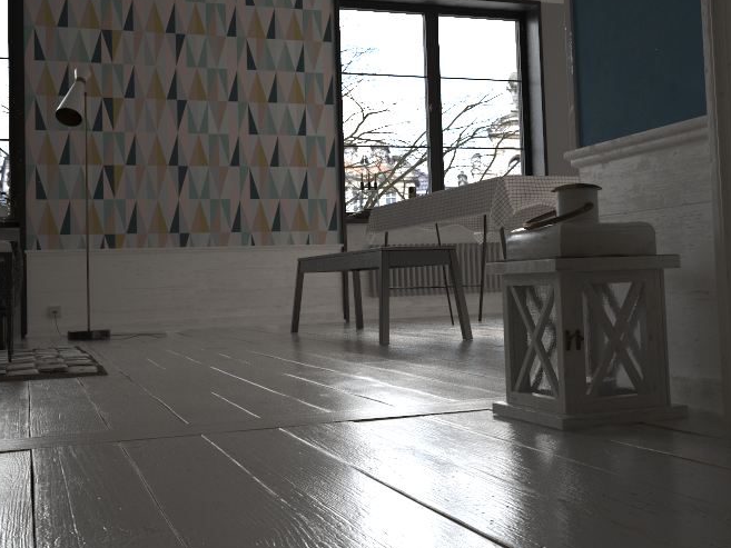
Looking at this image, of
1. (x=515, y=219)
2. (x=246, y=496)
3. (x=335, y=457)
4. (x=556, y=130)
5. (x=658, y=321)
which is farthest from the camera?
(x=556, y=130)

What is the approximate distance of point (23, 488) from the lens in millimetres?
1529

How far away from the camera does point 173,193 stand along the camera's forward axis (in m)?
7.19

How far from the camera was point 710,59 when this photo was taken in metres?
1.84

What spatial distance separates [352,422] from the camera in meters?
2.05

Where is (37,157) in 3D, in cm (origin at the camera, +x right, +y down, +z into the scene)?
(-228, -82, 689)

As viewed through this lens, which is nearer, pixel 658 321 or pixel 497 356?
pixel 658 321

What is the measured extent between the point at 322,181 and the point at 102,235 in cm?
167

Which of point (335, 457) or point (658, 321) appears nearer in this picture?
point (335, 457)

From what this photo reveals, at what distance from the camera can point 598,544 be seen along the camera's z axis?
1.06 meters

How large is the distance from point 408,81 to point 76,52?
35.0 meters

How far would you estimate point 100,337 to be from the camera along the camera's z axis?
241 inches

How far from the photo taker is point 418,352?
3982mm

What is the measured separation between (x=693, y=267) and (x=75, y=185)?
5697mm

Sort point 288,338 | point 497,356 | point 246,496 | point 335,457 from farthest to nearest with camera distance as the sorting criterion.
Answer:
point 288,338, point 497,356, point 335,457, point 246,496

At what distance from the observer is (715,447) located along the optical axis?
160 centimetres

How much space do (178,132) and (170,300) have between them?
1226 mm

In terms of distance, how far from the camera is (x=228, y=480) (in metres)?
1.51

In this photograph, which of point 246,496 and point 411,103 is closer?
point 246,496

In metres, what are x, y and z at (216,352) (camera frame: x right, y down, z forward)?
(-0.67, 0.35, 4.46)

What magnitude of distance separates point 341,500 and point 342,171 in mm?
6330

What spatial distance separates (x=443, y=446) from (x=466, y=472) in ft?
0.86

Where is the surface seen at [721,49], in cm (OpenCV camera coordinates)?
(68, -43, 183)
